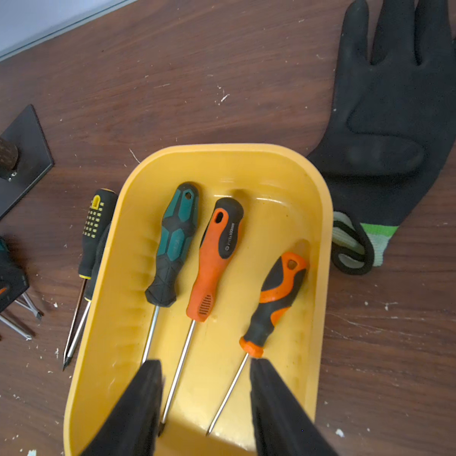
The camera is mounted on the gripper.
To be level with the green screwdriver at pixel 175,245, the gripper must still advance 139 millimetres.
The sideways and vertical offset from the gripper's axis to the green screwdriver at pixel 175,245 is 23 millimetres to the left and 27 millimetres down.
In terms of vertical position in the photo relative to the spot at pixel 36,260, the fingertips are further down.
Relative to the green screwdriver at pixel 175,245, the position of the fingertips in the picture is lower.
